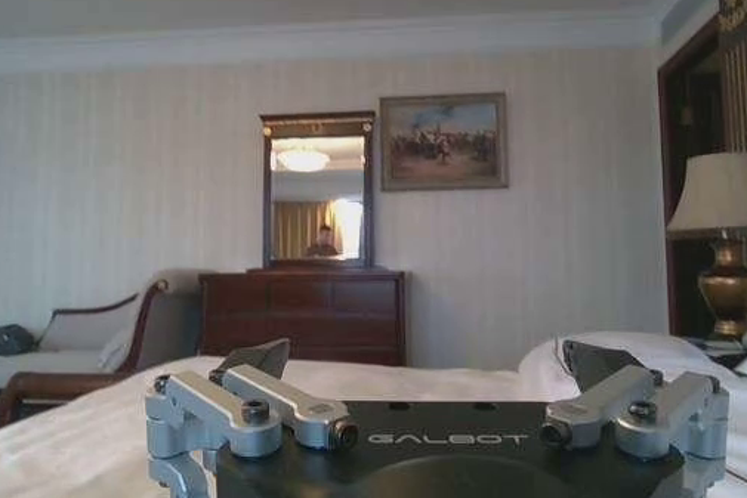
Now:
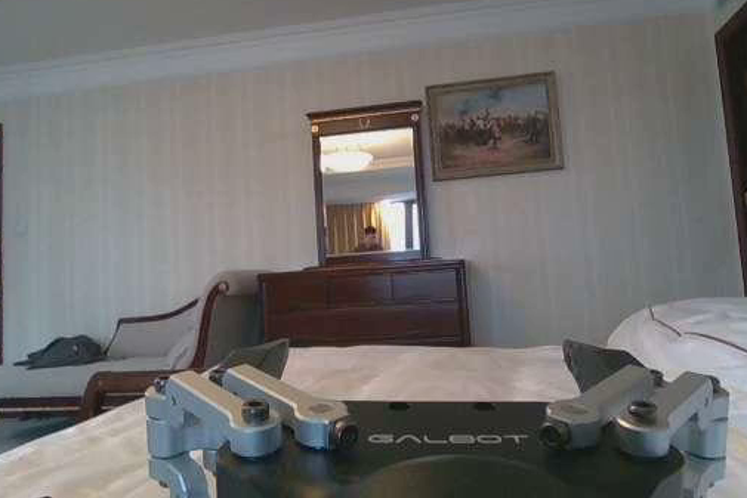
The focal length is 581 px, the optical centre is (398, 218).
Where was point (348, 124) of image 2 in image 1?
[301, 129]
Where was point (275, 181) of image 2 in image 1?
[224, 180]
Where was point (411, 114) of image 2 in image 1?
[364, 124]
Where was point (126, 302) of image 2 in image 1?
[62, 293]
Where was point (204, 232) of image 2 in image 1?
[149, 227]
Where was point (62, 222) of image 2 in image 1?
[1, 207]
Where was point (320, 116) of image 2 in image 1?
[273, 118]
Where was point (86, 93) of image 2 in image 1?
[34, 77]
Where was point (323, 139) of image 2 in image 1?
[275, 142]
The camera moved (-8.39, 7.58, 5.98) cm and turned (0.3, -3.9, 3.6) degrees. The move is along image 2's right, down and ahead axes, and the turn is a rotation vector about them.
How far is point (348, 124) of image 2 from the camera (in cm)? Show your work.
Match in image 1: (301, 129)
Lens distortion: small
Without the rotation = (301, 129) rotated by (-0.3, 3.9, -3.6) degrees = (336, 138)
Parallax in y = 138 - 124 = 14 px
Pixels from centre = 138 - 218 = -80 px
Depth = (focal length * move down - pixels from centre * move ahead) / parallax = (581 * 7.58 - (-80) * 5.98) / 14 = (4403.98 - (-478.4)) / 14 = 4882.38 / 14 = 348.7 cm
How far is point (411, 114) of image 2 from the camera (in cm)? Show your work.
Match in image 1: (364, 124)
Lens distortion: small
Without the rotation = (364, 124) rotated by (-0.3, 3.9, -3.6) degrees = (398, 128)
Parallax in y = 128 - 114 = 14 px
Pixels from centre = 128 - 218 = -90 px
Depth = (focal length * move down - pixels from centre * move ahead) / parallax = (581 * 7.58 - (-90) * 5.98) / 14 = (4403.98 - (-538.2)) / 14 = 4942.18 / 14 = 353.0 cm
